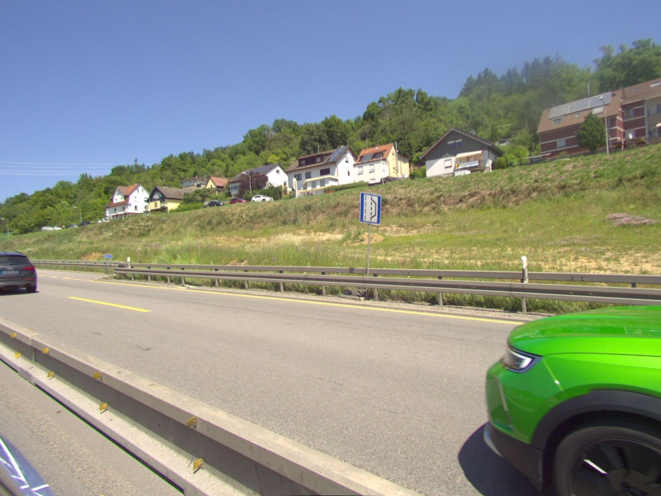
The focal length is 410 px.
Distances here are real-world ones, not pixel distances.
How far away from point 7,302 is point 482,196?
1533 inches

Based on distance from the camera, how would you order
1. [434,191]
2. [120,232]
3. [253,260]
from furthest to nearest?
[120,232] > [434,191] > [253,260]

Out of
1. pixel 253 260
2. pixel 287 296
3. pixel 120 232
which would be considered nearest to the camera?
pixel 287 296

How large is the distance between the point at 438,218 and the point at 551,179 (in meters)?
10.8

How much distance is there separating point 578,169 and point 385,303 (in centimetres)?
3465

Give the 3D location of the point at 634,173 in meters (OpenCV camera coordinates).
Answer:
(23.73, -5.63, 31.94)

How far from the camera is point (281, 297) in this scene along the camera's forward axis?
12.9 m

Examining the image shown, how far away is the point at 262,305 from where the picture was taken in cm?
1145

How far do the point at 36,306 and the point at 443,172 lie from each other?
6257 centimetres

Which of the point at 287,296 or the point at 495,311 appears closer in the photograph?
the point at 495,311

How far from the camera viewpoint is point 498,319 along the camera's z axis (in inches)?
332

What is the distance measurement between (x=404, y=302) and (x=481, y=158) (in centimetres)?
5812

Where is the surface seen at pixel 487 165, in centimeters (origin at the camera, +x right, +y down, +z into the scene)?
(2420, -1235, 6310)

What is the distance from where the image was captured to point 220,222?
63918mm

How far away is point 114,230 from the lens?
262ft

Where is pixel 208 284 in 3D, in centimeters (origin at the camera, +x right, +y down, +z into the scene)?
(-508, 151, 1731)

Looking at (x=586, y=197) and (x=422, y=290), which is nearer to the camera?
(x=422, y=290)

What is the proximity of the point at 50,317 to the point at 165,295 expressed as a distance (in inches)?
201

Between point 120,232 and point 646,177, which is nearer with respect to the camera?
point 646,177

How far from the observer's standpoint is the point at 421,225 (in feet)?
129

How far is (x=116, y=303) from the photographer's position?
12.7m

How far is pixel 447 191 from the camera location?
45.6m

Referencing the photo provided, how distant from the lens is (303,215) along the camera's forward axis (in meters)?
56.0
